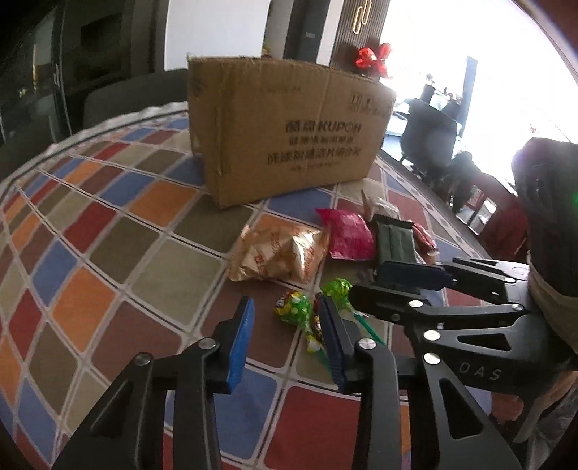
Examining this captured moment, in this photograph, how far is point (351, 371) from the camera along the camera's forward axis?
0.067m

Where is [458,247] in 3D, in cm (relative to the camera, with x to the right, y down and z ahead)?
(26.3, 0.2, 26.5)

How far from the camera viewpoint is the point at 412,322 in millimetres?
90

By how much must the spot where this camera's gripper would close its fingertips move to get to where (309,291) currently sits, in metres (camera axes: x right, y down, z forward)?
(0.020, 0.004, 0.057)

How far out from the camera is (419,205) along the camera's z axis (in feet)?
1.021

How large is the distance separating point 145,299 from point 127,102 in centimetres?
64.9

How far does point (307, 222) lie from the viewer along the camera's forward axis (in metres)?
0.240

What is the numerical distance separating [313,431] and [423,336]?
0.106m

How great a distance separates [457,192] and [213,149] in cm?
63.3

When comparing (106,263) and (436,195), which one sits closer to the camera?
(106,263)

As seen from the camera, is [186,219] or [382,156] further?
[382,156]

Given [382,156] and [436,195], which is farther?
[382,156]

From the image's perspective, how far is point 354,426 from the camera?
0.115m

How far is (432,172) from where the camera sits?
1.817ft

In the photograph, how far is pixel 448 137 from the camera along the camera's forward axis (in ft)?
2.882

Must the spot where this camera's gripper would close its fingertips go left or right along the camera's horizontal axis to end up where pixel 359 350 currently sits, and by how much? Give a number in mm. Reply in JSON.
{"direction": "right", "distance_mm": 27}

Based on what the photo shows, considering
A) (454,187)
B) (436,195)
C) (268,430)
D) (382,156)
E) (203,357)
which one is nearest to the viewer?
(203,357)

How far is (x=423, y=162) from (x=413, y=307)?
1.452 metres

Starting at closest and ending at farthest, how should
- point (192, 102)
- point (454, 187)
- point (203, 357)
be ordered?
point (203, 357) < point (192, 102) < point (454, 187)

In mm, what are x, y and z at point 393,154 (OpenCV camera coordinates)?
(1290, -1095, 2290)

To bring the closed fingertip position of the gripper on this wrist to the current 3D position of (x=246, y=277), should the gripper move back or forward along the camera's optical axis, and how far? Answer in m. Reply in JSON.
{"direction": "forward", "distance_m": 0.039}

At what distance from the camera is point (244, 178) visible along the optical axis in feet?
0.685

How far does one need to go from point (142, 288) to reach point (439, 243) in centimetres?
35.6

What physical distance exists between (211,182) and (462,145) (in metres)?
4.638

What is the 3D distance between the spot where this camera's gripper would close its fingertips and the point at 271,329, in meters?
0.043

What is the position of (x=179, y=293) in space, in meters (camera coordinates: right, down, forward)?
(-0.088, 0.039, 0.165)

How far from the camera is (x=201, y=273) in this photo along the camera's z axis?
0.181 metres
